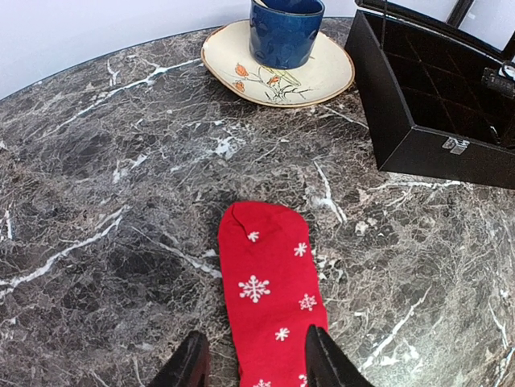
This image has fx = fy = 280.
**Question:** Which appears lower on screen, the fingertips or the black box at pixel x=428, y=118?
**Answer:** The fingertips.

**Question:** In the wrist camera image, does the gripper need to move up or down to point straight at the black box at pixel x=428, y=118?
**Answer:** Up.

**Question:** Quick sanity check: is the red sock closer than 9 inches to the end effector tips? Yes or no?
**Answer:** Yes.

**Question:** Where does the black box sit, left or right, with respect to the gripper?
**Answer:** Right.

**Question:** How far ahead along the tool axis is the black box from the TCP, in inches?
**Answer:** 9.5 inches.

